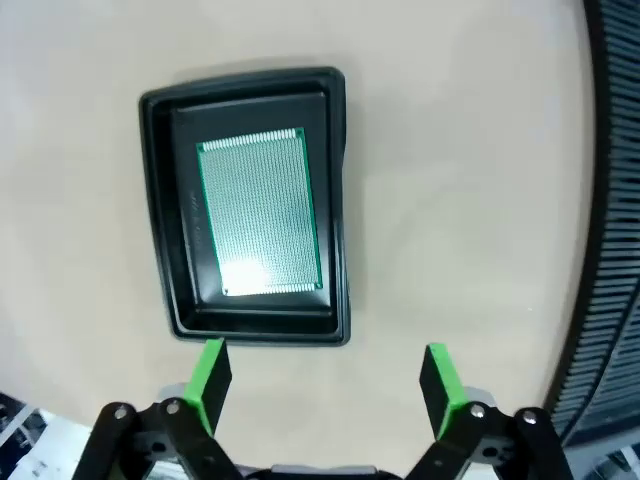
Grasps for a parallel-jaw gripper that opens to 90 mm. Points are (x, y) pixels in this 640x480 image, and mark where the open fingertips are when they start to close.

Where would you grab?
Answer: [[150, 239], [204, 240]]

